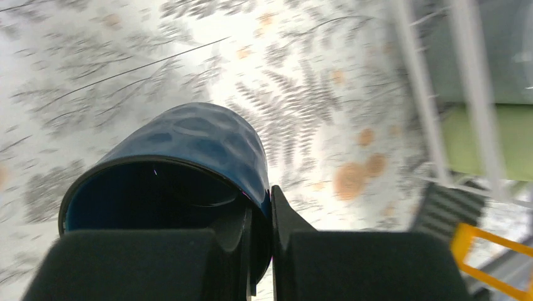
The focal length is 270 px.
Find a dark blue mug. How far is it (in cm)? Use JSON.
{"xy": [136, 182], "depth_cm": 15.3}
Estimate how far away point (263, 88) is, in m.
0.265
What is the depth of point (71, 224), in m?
0.109
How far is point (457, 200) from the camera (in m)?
0.385
